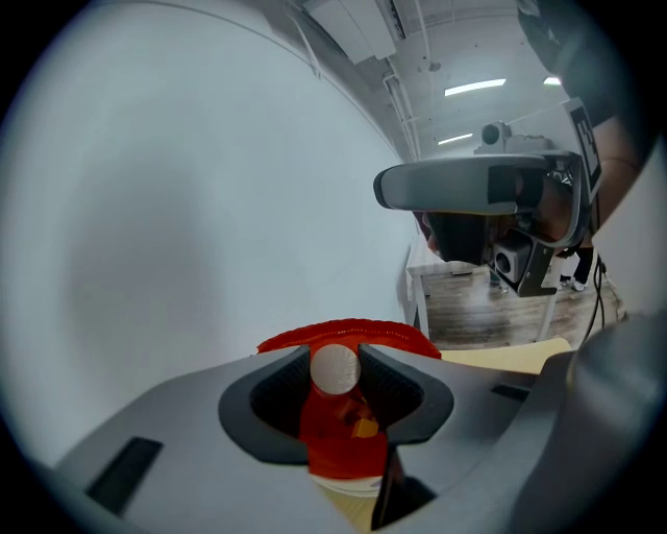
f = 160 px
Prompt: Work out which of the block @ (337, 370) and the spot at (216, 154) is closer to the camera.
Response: block @ (337, 370)

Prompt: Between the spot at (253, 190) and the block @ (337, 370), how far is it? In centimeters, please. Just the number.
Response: 34.3

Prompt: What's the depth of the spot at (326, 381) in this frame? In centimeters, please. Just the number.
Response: 9.4

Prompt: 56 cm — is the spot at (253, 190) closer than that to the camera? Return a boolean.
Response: True

